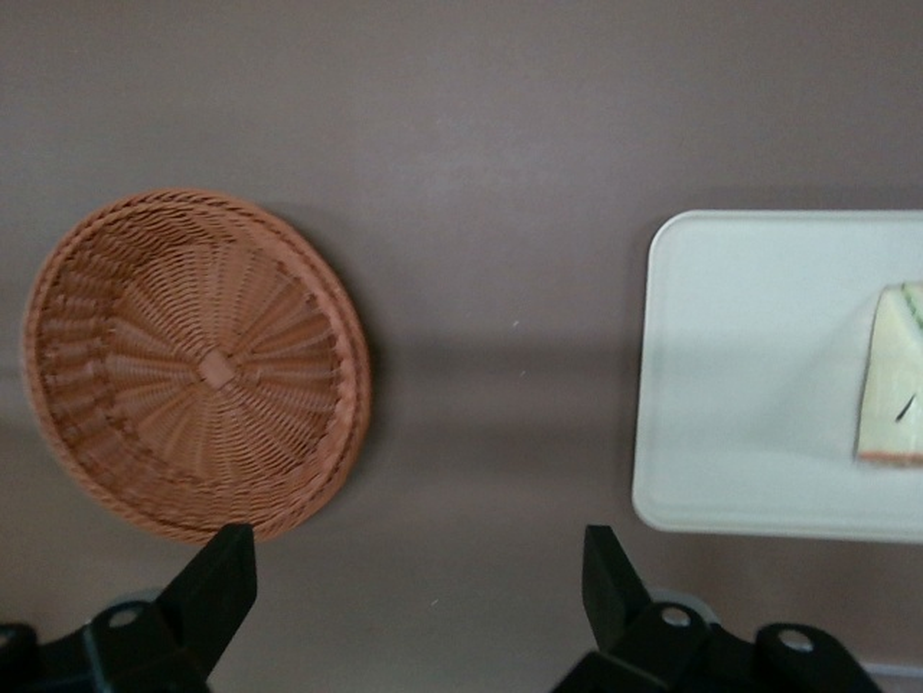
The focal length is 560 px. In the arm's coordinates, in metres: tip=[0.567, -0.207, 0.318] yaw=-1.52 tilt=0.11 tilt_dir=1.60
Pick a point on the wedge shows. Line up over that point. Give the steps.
Wedge shows: pixel (894, 373)
Where the gripper would land: (488, 354)
Gap right in the picture ≈ 0.315 m
Gap up in the picture ≈ -0.010 m
Picture right, in the arm's axes = (cos(yaw), sin(yaw)) = (cos(-1.52), sin(-1.52)) = (0.051, -0.999)
Picture up, in the arm's axes = (-sin(yaw), cos(yaw)) = (0.999, 0.051)
Move = gap right · picture right + gap up · picture up = 0.315 · (0.051, -0.999) + (-0.010) · (0.999, 0.051) = (0.006, -0.315) m
New position = tip + move = (0.567, -0.207) + (0.006, -0.315) = (0.573, -0.522) m
Length of the move = √(0.006² + (-0.315)²) = 0.315 m
Lined up before moving (within 0.02 m)? 0.315 ≥ 0.02, so no
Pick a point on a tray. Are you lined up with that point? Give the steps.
Tray: pixel (750, 363)
Where the gripper would land: (488, 354)
Gap right in the picture ≈ 0.214 m
Gap up in the picture ≈ -0.006 m
Picture right, in the arm's axes = (cos(yaw), sin(yaw)) = (cos(-1.52), sin(-1.52)) = (0.051, -0.999)
Picture up, in the arm's axes = (-sin(yaw), cos(yaw)) = (0.999, 0.051)
Move = gap right · picture right + gap up · picture up = 0.214 · (0.051, -0.999) + (-0.006) · (0.999, 0.051) = (0.005, -0.214) m
New position = tip + move = (0.567, -0.207) + (0.005, -0.214) = (0.572, -0.421) m
Length of the move = √(0.005² + (-0.214)²) = 0.214 m
Lined up (within 0.02 m)? 0.214 ≥ 0.02, so no
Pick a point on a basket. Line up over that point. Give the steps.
Basket: pixel (195, 363)
Where the gripper would land: (488, 354)
Gap right in the picture ≈ -0.257 m
Gap up in the picture ≈ -0.006 m
Picture right, in the arm's axes = (cos(yaw), sin(yaw)) = (cos(-1.52), sin(-1.52)) = (0.051, -0.999)
Picture up, in the arm's axes = (-sin(yaw), cos(yaw)) = (0.999, 0.051)
Move = gap right · picture right + gap up · picture up = -0.257 · (0.051, -0.999) + (-0.006) · (0.999, 0.051) = (-0.019, 0.256) m
New position = tip + move = (0.567, -0.207) + (-0.019, 0.256) = (0.548, 0.049) m
Length of the move = √((-0.019)² + 0.256²) = 0.257 m
Lined up before moving (within 0.02 m)? 0.257 ≥ 0.02, so no
